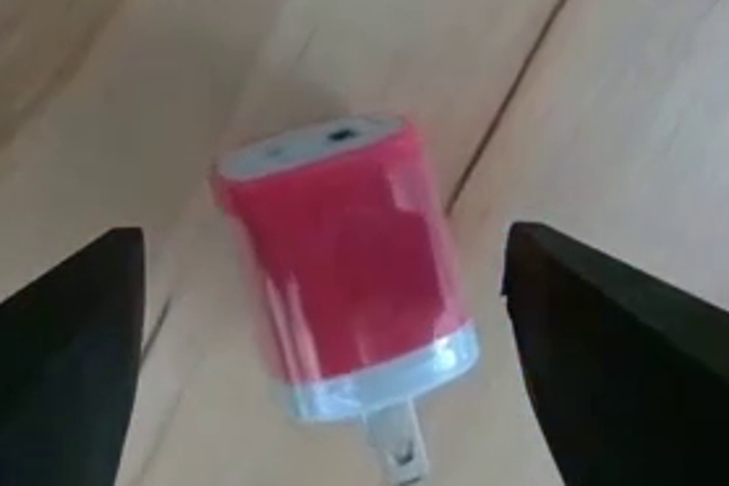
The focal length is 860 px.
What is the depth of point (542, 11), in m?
0.134
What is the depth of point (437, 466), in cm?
14.5
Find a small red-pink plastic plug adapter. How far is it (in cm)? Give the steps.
Location: (351, 293)
Edges: (273, 333), (456, 272)
Apparent span = √((456 − 273)² + (333 − 272)²) = 193 px
Real span ≈ 2.6 cm
Depth = focal length × real span / apparent span = 860 × 2.6 / 193 = 11.6 cm
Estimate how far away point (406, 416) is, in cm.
11.8
